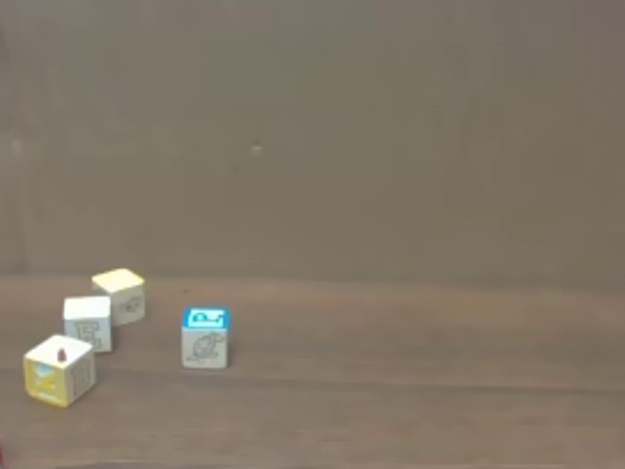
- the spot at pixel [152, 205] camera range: 61.8 cm.
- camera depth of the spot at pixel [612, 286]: 66.0 cm.
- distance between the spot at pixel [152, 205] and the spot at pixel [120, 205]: 2.7 cm.
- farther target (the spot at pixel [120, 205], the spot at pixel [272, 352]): The spot at pixel [120, 205].
